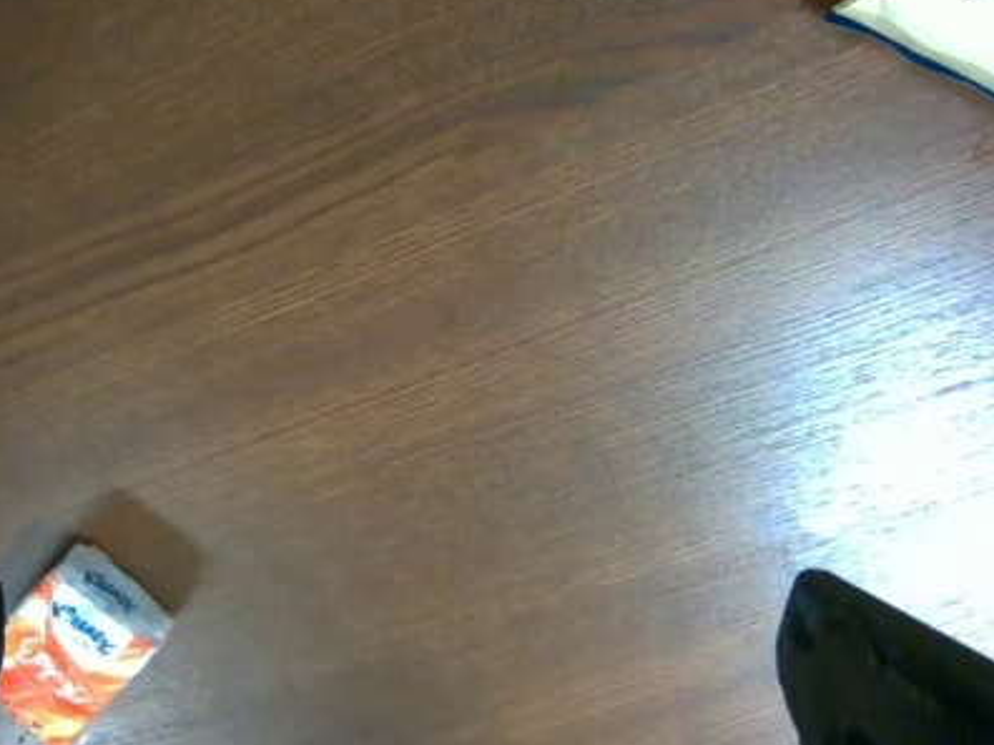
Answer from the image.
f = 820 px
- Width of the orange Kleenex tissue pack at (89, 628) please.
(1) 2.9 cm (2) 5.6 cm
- 2
